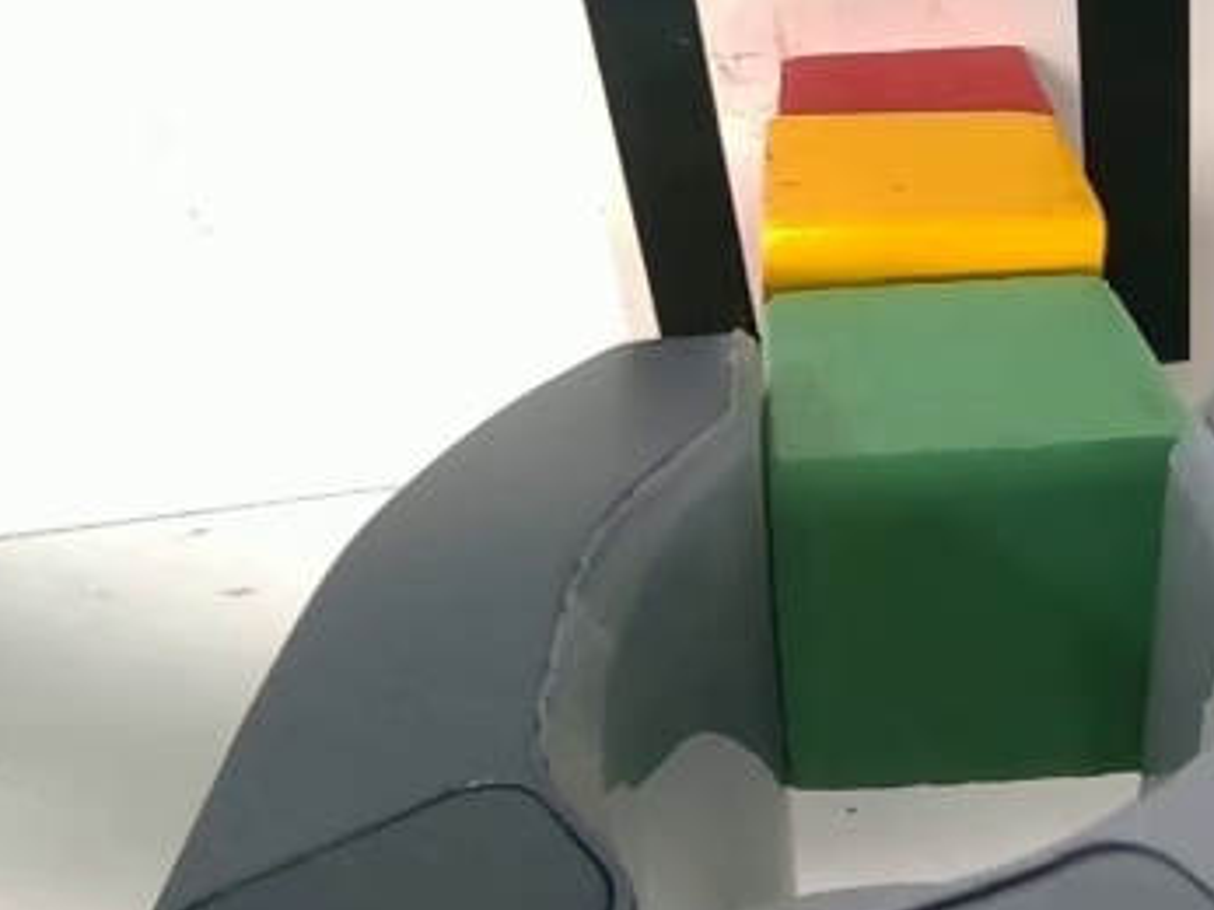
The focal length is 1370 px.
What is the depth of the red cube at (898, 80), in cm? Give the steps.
Physical span ≈ 4.1 cm
Edge pixels: (781, 80), (1040, 80)
Span in pixels = 1040 - 781 = 259 px
Distance from the camera = focal length · physical span / span in pixels = 1370 · 4.1 / 259 = 21.7 cm
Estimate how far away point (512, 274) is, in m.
0.249
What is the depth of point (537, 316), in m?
0.254
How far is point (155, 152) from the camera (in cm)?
23.7
